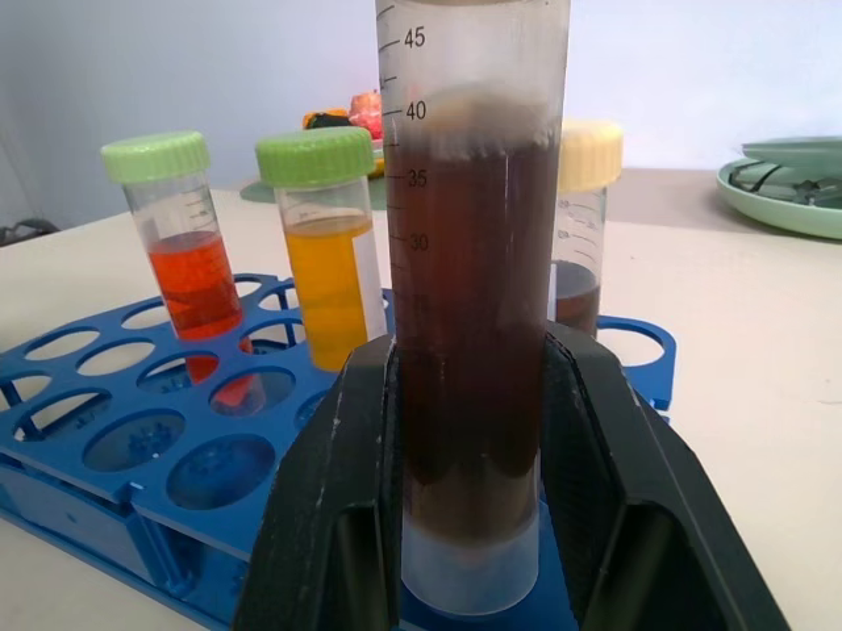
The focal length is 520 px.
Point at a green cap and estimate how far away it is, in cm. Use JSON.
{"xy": [162, 157], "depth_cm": 17.7}
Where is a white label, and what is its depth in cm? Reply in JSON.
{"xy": [363, 243], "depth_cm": 16.2}
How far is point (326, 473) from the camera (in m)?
0.062
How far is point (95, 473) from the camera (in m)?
0.138
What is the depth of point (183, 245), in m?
0.192
